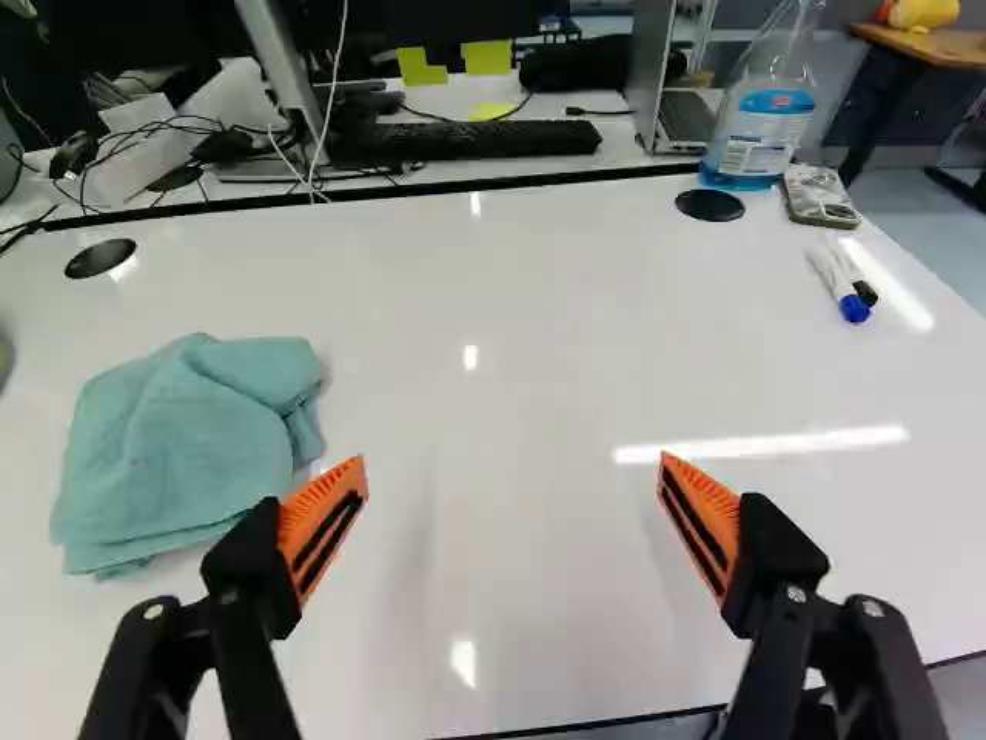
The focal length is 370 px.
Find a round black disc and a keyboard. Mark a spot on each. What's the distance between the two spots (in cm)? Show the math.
Round black disc: pixel (700, 204), depth ≈ 50.5 cm
Keyboard: pixel (378, 145), depth ≈ 58.6 cm
Difference in the image plane ≈ 49.1 cm
Depth difference = 58.6 - 50.5 = 8.1 cm
Total distance = √(difference in the image plane² + depth difference²) = √(49.1² + 8.1²) = 49.8 cm
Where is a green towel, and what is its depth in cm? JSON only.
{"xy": [196, 430], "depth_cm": 24.6}
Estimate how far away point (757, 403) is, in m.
0.304
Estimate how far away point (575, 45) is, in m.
0.801
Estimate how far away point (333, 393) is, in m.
0.324
